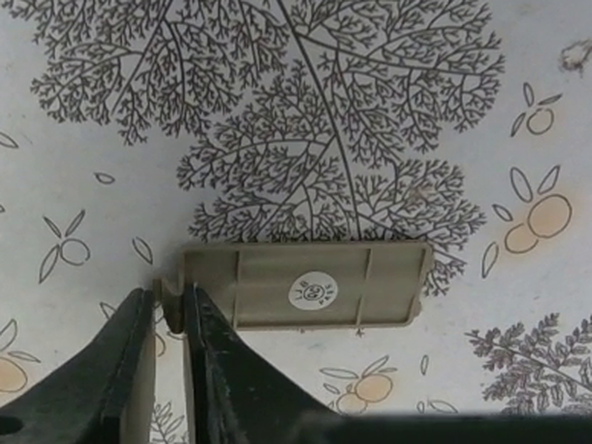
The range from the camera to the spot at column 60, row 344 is 150 mm.
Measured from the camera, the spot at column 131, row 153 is 129 mm away.
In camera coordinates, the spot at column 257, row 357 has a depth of 101 mm.
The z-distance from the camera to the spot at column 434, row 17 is 128 mm.
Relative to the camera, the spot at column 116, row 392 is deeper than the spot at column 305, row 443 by 44 mm.
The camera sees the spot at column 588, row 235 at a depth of 164 mm.
